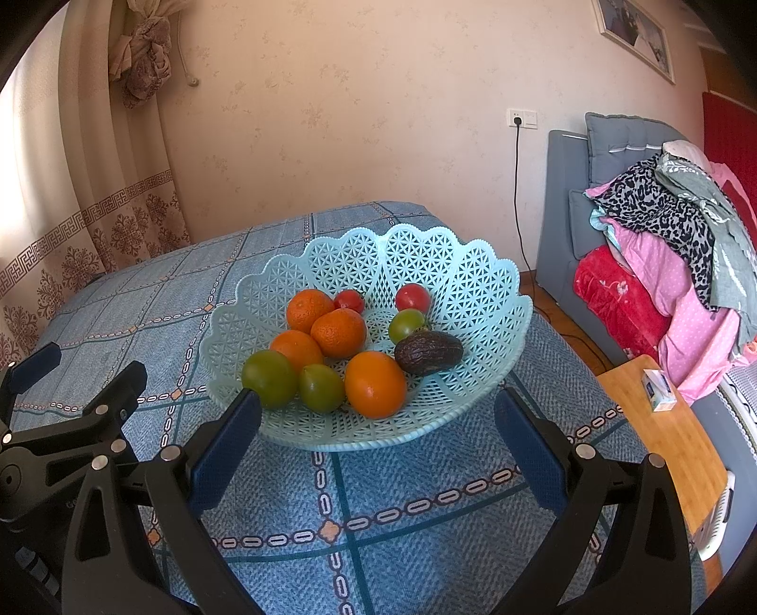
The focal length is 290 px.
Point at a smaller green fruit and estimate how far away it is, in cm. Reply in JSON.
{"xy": [321, 387], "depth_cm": 15.8}
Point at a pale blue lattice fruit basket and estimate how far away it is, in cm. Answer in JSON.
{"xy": [479, 306], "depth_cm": 20.4}
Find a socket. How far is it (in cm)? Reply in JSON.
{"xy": [529, 118], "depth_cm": 99.8}
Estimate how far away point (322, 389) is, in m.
0.158
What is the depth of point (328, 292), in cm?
26.7
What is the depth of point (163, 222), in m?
0.936
